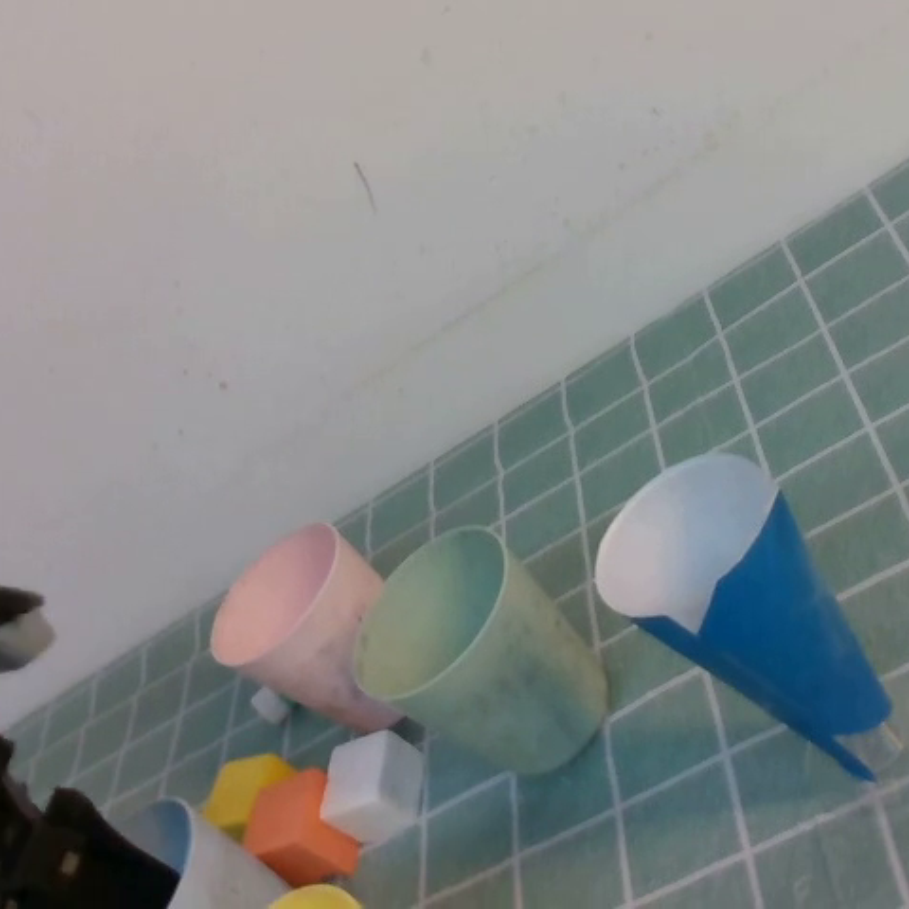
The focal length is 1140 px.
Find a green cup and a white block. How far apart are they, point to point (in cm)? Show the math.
Green cup: pixel (485, 686), depth ≈ 42.8 cm
White block: pixel (375, 771), depth ≈ 50.0 cm
Gap in the image plane ≈ 7.4 cm
Depth gap = 50.0 − 42.8 = 7.2 cm
Distance = √(gap in the image plane² + depth gap²) = √(7.4² + 7.2²) = 10.3 cm
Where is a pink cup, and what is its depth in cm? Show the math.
Location: (292, 595)
Edge pixels: (292, 697), (363, 559)
Size in pixels = √((363 − 292)² + (697 − 559)²) = 155 px
Actual size ≈ 7.1 cm
Depth = focal length × actual size / size in pixels = 1140 × 7.1 / 155 = 52.2 cm
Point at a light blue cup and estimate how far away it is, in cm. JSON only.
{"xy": [703, 559], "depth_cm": 35.2}
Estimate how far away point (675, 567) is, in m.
0.349
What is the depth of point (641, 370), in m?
0.633
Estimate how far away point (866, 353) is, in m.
0.535
